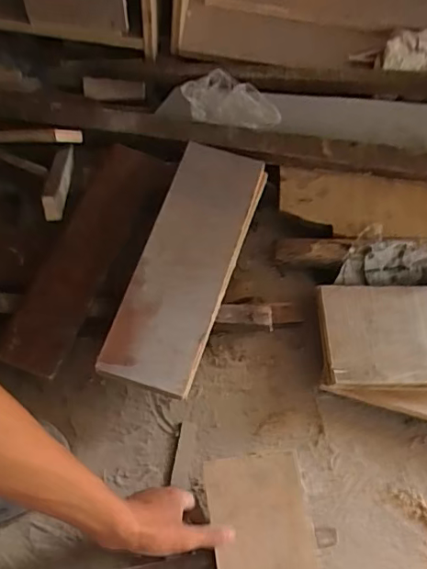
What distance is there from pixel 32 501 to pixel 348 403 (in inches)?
16.72

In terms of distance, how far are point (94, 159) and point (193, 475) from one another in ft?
1.500

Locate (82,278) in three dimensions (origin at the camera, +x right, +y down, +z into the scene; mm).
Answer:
(-171, -2, 675)

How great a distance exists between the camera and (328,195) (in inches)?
31.16

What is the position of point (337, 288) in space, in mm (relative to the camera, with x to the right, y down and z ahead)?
(167, 12, 717)

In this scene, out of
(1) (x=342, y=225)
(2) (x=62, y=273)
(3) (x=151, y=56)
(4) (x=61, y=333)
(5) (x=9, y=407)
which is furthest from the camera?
(3) (x=151, y=56)

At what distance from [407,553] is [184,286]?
425mm

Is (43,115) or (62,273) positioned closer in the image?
(62,273)

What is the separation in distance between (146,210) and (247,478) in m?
0.374

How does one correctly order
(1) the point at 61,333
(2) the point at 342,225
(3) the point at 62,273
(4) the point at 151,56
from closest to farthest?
(1) the point at 61,333 < (3) the point at 62,273 < (2) the point at 342,225 < (4) the point at 151,56

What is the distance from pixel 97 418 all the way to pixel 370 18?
798mm

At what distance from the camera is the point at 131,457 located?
612 mm

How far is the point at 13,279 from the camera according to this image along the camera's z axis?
0.673m

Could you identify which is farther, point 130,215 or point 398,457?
point 130,215

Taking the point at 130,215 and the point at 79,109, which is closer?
the point at 130,215

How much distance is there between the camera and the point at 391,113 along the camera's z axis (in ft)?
2.821

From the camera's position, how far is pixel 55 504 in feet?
1.318

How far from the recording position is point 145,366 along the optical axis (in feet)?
1.932

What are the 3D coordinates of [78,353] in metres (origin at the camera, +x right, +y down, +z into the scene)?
(-0.176, 0.094, 0.659)

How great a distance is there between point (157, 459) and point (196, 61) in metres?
0.591

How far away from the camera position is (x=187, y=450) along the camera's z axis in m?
0.621

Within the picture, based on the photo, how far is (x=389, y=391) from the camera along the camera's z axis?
0.647m

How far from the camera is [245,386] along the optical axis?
2.203ft
